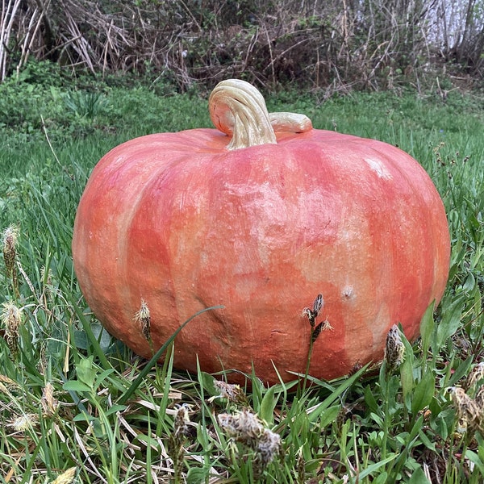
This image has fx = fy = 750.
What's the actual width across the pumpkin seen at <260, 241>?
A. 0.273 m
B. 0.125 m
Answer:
A
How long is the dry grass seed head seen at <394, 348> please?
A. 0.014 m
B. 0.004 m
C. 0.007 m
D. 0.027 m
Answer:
D
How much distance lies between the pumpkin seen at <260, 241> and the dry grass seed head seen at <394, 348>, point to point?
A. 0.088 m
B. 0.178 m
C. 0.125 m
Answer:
C
